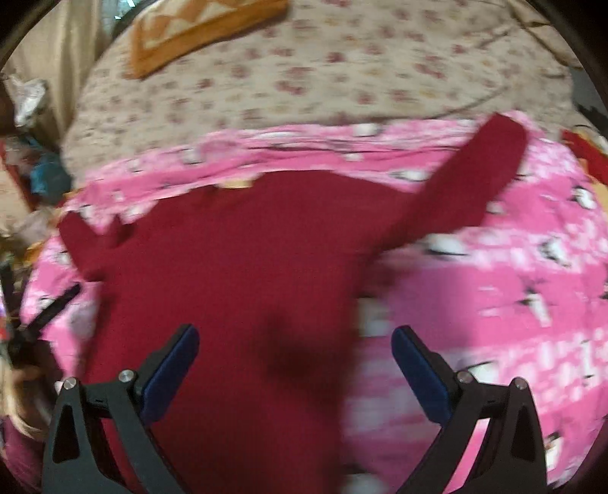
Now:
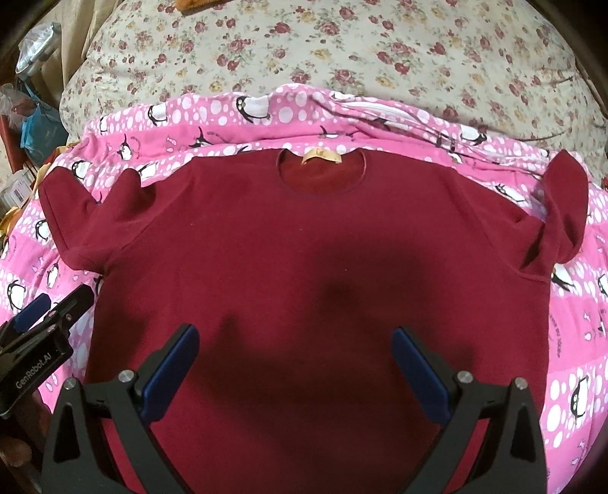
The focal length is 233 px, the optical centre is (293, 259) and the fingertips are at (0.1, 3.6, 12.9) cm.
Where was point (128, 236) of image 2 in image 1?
[116, 257]
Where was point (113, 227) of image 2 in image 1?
[109, 253]
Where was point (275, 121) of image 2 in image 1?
[208, 163]
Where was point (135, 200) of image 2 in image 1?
[123, 233]
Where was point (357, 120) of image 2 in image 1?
[264, 149]
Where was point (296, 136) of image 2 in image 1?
[223, 171]
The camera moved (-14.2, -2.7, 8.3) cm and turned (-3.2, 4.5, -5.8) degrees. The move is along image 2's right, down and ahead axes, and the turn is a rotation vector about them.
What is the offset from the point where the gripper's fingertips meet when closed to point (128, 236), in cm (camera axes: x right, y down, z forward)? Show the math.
In image 1: (116, 257)
Lens distortion: too large to triangulate
Estimated depth ≈ 18.5 cm
Right of the camera ≈ -16.1 cm
Down from the camera ≈ -2.2 cm
Offset = (right, down, depth) − fingertips = (-16.1, -2.2, 18.5) − (0.1, 3.6, 12.9) = (-16.2, -5.8, 5.6) cm
Between the fingers? no
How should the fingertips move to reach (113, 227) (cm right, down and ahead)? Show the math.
In image 1: (109, 253)
Lens distortion: too large to triangulate
Estimated depth ≈ 18.6 cm
Right of the camera ≈ -18.5 cm
Down from the camera ≈ -3.3 cm
Offset = (right, down, depth) − fingertips = (-18.5, -3.3, 18.6) − (0.1, 3.6, 12.9) = (-18.6, -6.9, 5.7) cm
Between the fingers? no
